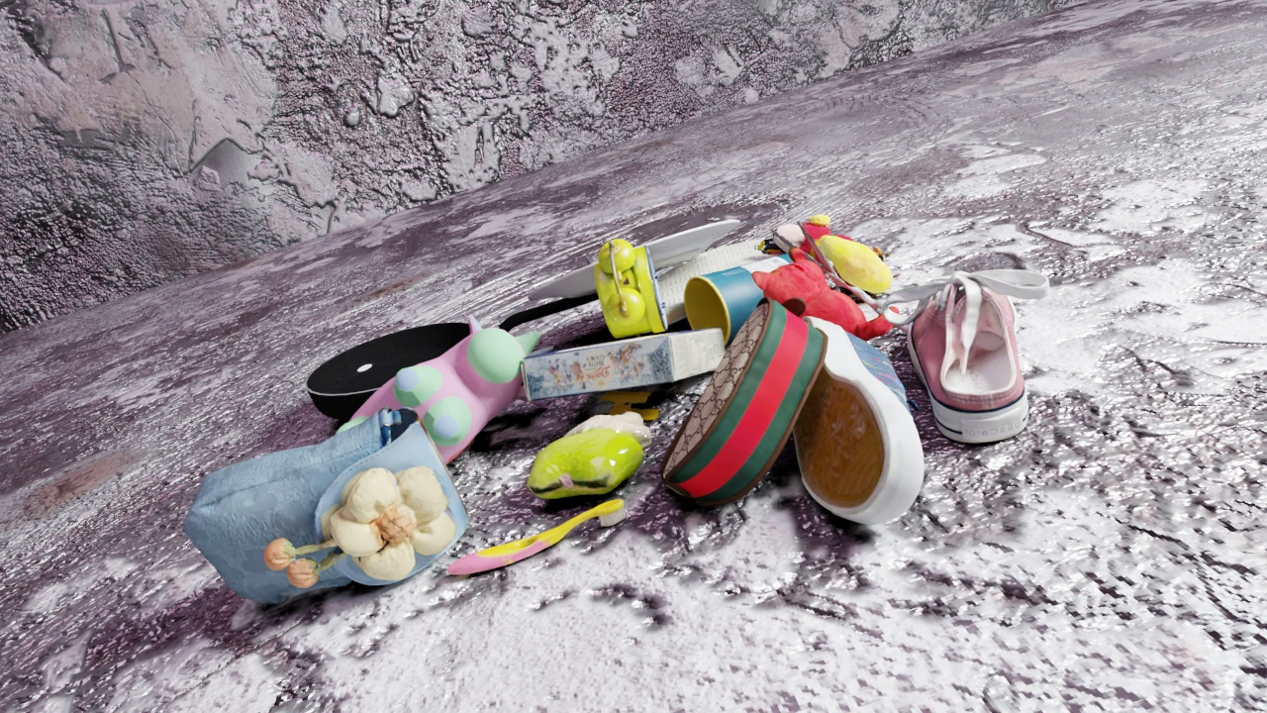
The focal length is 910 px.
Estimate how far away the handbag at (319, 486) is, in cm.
66.4
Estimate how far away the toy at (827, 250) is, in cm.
95.5
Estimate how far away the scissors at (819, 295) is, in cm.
85.4
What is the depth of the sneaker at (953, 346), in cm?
70.2
